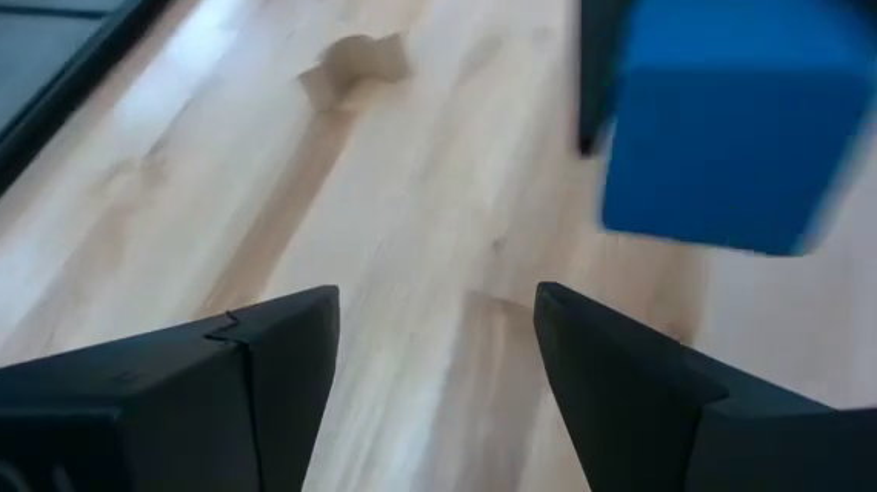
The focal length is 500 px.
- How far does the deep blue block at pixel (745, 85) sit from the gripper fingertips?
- ~69 mm
